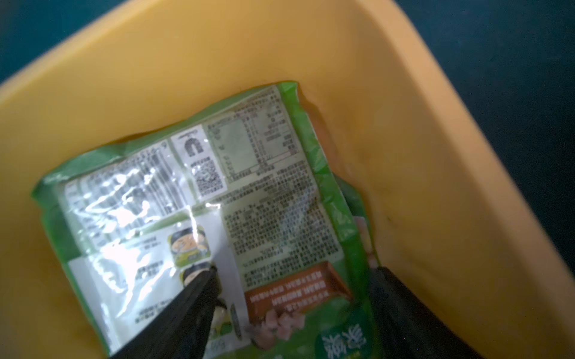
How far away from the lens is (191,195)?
0.096 metres

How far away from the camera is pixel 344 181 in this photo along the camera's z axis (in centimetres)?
10.1

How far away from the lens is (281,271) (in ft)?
0.304

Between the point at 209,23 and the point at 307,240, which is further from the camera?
the point at 307,240

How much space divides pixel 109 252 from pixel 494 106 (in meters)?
0.199

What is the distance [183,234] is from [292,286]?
0.184 feet

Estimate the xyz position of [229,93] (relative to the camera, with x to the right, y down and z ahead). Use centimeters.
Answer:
(-3.0, -3.7, 10.5)

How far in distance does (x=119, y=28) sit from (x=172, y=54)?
0.017 m

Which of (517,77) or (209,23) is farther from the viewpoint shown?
(517,77)

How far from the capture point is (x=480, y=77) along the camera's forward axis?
0.102 meters

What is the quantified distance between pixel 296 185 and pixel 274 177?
0.036 feet

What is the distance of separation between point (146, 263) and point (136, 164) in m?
0.044

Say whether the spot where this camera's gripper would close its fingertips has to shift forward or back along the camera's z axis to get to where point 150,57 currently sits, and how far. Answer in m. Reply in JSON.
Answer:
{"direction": "back", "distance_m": 0.017}

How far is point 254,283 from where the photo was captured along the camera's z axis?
0.306 feet

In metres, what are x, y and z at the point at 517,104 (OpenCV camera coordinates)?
(0.112, -0.029, 0.098)

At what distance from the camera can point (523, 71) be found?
99 mm

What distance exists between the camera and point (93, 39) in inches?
2.68

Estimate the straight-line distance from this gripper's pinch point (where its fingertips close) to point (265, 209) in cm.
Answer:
3.5

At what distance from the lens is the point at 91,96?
0.084 metres

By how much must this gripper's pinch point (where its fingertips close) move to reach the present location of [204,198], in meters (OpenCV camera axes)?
(-0.040, -0.038, 0.001)

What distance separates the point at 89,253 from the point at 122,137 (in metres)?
0.054

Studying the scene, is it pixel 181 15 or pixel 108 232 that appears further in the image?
pixel 108 232

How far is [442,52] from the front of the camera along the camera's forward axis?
10.7cm

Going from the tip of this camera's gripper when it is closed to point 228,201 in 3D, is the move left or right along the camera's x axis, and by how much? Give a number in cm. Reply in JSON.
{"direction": "left", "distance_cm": 2.9}

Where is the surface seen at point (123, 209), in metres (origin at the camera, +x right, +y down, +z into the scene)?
(-0.079, 0.018, 0.097)
